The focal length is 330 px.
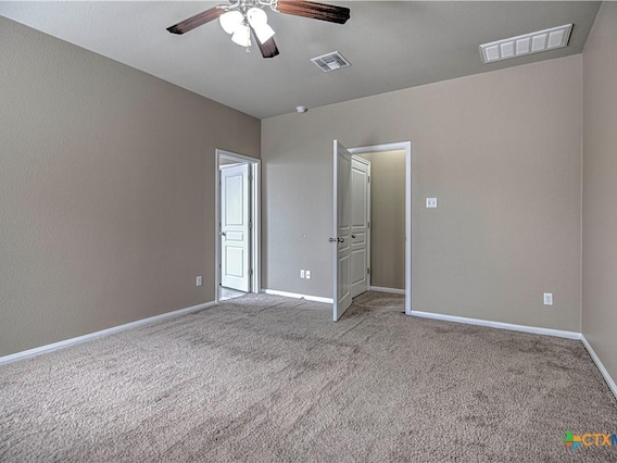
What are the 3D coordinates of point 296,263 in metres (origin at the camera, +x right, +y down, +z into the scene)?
(-0.19, 0.48, 4.96)

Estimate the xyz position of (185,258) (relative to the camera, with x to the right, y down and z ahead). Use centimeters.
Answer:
(-152, 33, 408)

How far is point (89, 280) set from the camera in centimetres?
313

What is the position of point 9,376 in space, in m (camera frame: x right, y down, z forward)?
(-2.16, 1.05, 2.39)

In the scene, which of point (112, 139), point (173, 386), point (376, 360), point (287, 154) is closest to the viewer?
point (173, 386)

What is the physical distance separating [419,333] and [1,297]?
3.63 metres

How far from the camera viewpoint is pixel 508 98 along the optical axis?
11.3ft

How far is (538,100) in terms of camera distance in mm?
3313

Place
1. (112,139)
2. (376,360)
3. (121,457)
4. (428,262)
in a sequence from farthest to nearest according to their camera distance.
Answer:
(428,262)
(112,139)
(376,360)
(121,457)

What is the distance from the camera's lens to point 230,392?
218cm

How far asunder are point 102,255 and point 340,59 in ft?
9.87

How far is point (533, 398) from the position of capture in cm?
212

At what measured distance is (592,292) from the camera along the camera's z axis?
9.07 feet

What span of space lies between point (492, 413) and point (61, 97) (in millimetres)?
4078

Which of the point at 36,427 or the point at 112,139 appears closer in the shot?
the point at 36,427

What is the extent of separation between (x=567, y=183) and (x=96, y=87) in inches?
181

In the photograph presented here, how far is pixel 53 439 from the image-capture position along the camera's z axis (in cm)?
170

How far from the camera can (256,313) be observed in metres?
4.06

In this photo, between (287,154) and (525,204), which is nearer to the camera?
(525,204)

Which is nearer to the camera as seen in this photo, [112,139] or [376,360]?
[376,360]

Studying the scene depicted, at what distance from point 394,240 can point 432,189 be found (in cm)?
165

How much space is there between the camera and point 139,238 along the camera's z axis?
3549 mm

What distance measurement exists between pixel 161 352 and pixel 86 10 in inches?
108
